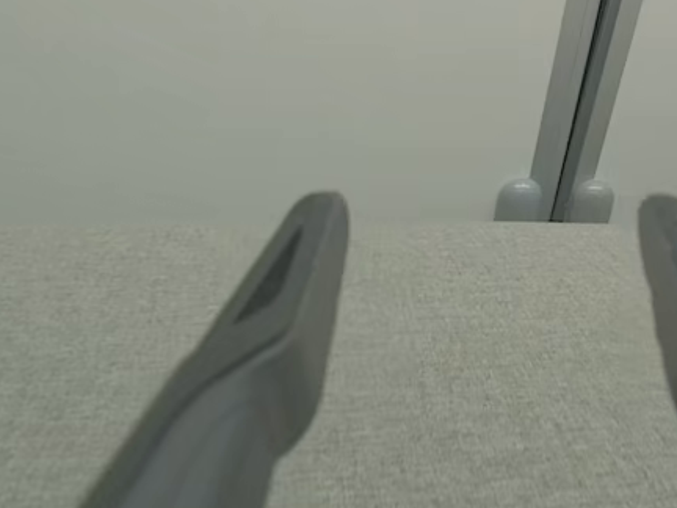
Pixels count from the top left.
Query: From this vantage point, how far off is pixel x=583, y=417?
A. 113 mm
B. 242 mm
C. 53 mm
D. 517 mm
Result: B
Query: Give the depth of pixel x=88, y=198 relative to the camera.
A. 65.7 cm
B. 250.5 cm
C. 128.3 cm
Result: A
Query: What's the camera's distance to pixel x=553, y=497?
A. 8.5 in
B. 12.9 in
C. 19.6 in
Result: A
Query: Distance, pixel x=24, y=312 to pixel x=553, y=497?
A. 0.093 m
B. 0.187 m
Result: B
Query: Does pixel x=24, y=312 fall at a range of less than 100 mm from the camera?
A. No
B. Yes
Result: A
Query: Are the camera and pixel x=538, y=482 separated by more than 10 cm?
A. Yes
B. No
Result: A
